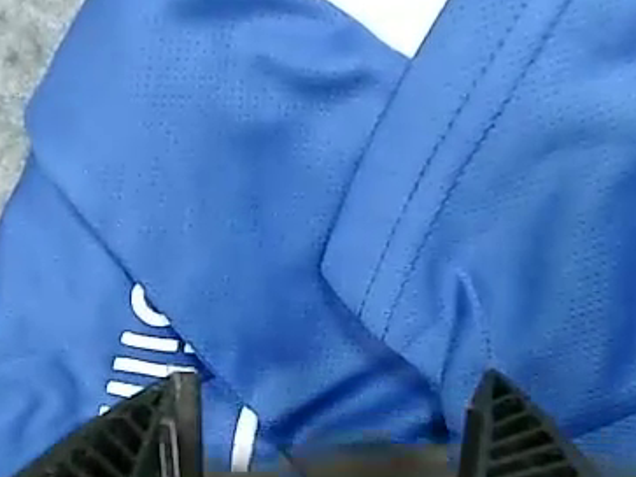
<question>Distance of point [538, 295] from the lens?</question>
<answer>163 millimeters</answer>
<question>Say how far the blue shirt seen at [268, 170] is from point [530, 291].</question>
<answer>57 millimeters</answer>
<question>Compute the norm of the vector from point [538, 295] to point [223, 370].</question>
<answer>64 millimeters</answer>
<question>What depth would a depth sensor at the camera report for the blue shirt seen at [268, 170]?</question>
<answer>162 millimeters</answer>
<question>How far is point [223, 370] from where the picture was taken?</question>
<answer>160 millimeters</answer>
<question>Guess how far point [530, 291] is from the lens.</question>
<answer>163 millimeters</answer>
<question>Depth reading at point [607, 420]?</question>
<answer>163 millimeters</answer>
